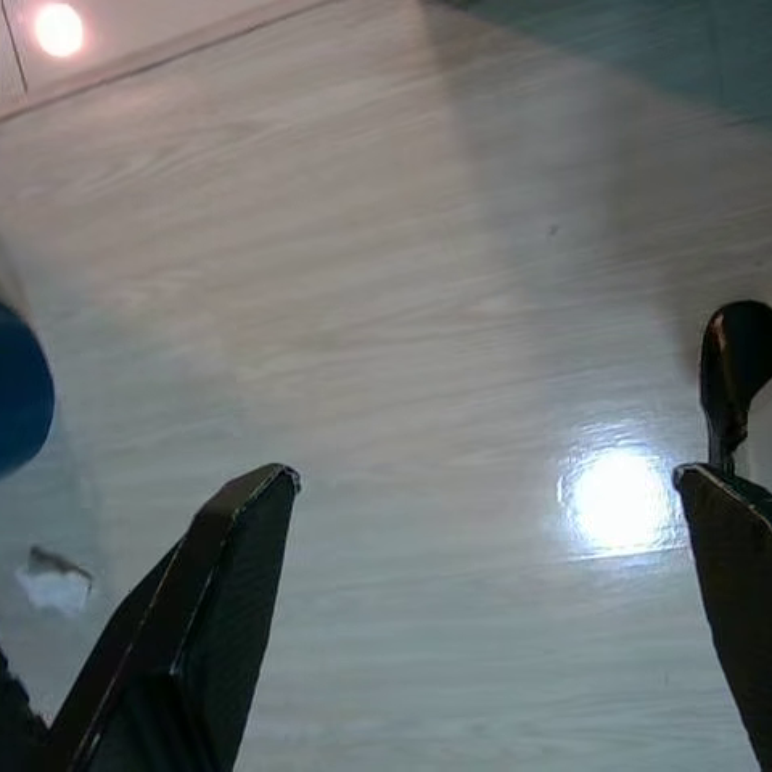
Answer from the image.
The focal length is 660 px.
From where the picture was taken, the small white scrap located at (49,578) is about 76.4 centimetres away.
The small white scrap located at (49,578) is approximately 8.6 centimetres in width.
